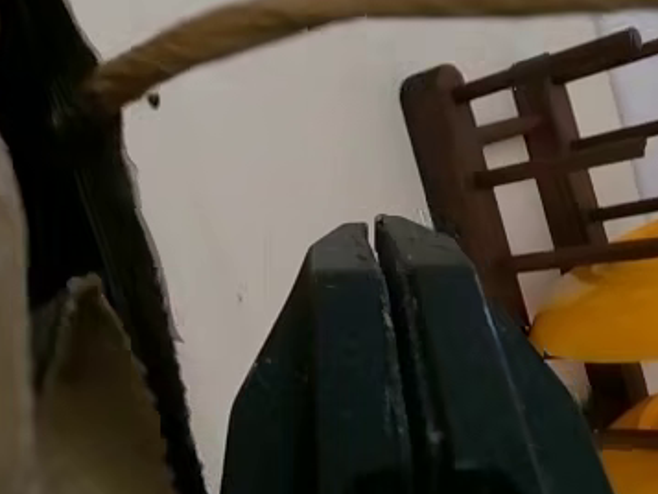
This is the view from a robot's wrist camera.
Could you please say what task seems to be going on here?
Possibly handling a corded bag
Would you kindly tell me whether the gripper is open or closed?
The gripper appears closed, with its two dark fingers pressed nearly together.
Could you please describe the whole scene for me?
Two dark gripper fingers point into the view over a pale, off-white surface. A tan, twisted cord arcs across the top and meets a dark, rough-edged object on the left, with some beige material beside it. On the right is a dark brown slatted rack with rounded yellow-orange objects in or next to it.
Find the distance between the point at (330, 277) and the camera. In mm, please.
75 millimeters
How far away from the viewer does the rack @ (531, 196) sit (mm)?
375 millimeters
